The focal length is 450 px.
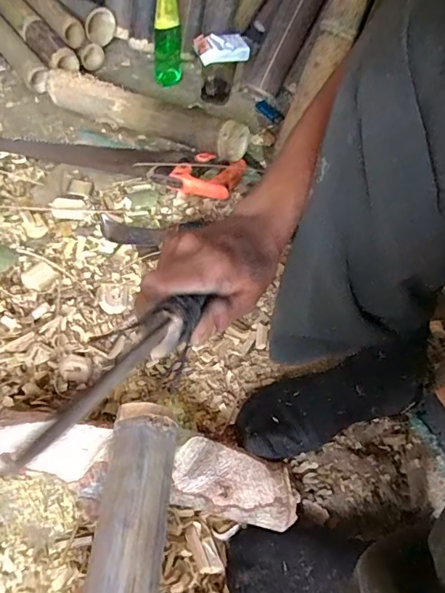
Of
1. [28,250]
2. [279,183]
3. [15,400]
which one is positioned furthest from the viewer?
[28,250]

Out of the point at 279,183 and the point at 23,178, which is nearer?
the point at 279,183

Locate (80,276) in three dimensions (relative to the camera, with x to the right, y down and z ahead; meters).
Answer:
(-0.210, -0.029, 0.671)

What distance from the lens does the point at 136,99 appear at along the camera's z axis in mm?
828

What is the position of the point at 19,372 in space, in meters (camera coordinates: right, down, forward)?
(-0.260, 0.098, 0.570)

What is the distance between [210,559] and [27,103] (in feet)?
2.936

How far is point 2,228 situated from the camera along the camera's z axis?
699 mm

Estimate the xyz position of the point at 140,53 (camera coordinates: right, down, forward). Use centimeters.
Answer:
(-18.2, -53.5, 103.6)

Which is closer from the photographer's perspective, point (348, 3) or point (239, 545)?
point (239, 545)

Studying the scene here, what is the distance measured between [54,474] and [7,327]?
233mm

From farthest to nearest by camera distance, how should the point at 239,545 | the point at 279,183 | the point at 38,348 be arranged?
the point at 38,348 → the point at 239,545 → the point at 279,183

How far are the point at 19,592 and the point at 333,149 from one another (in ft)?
1.641

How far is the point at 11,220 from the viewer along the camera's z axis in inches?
28.11

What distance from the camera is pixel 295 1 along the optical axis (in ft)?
2.944

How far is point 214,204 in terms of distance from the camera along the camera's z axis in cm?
78.2

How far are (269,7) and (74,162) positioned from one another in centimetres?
61.7

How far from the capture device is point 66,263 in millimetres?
680

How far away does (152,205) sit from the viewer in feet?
2.525

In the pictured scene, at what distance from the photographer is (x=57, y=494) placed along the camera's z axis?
19.34 inches

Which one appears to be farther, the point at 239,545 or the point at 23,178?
the point at 23,178

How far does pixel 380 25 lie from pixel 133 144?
25.93 inches

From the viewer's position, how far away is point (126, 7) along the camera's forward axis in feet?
3.272

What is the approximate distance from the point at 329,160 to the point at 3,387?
452 mm
